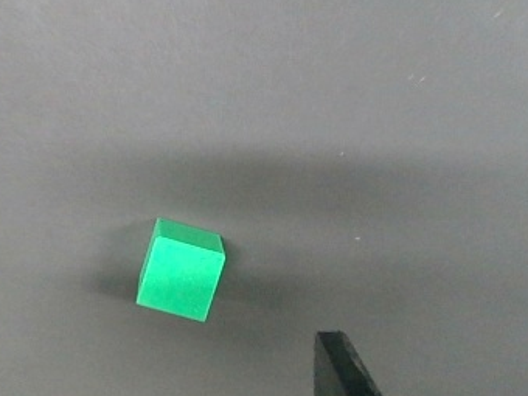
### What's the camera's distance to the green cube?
Approximately 28.1 centimetres.

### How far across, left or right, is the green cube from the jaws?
Right by 1.0 centimetres.

